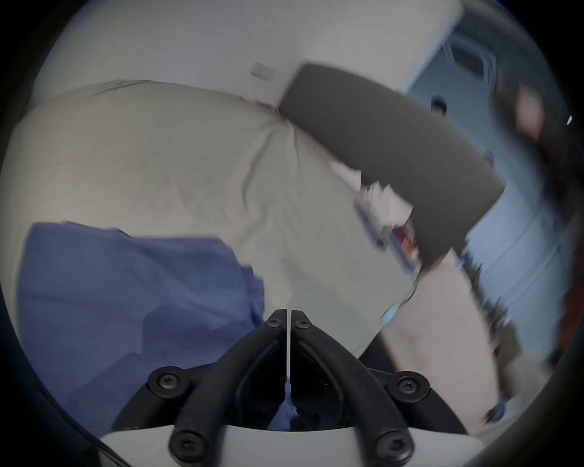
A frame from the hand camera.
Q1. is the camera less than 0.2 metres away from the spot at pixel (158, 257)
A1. Yes

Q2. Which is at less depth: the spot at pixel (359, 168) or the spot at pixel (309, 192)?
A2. That's the spot at pixel (309, 192).

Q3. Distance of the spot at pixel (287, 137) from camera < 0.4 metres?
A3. No

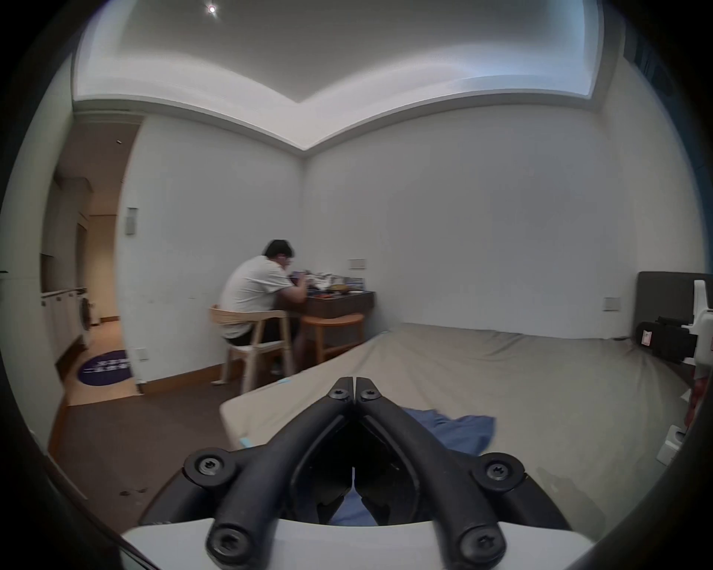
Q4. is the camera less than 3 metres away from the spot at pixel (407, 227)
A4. Yes

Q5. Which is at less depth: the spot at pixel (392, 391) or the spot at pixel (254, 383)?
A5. That's the spot at pixel (392, 391).

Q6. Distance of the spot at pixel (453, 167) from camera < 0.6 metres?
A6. No

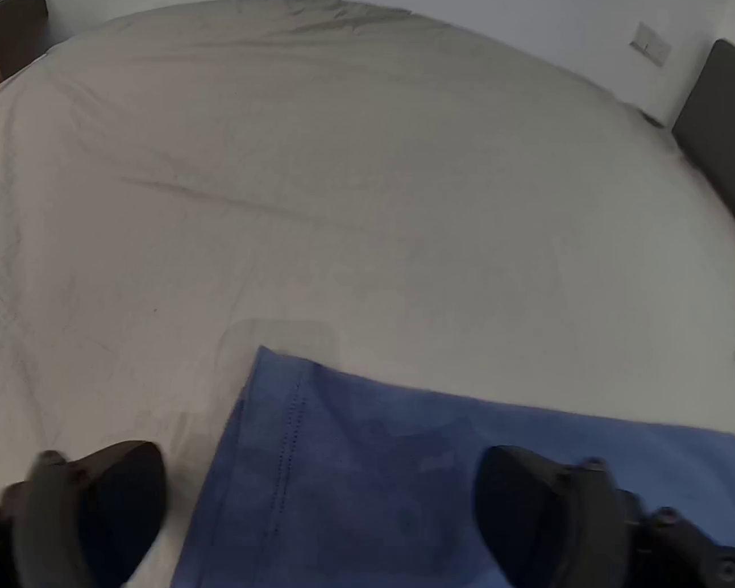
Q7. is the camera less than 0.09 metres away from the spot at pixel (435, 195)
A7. No

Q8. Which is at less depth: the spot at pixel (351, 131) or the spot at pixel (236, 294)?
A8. That's the spot at pixel (236, 294).

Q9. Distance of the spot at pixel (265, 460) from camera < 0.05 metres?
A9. No

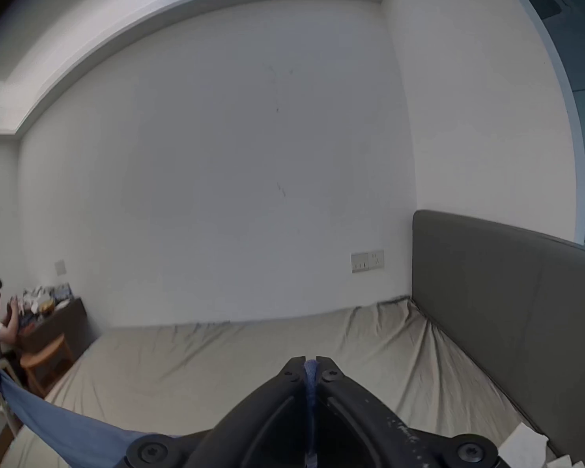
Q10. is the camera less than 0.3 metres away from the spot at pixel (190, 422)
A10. No

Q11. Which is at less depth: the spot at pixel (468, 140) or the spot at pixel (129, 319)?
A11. That's the spot at pixel (468, 140).

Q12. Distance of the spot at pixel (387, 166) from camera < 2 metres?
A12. Yes

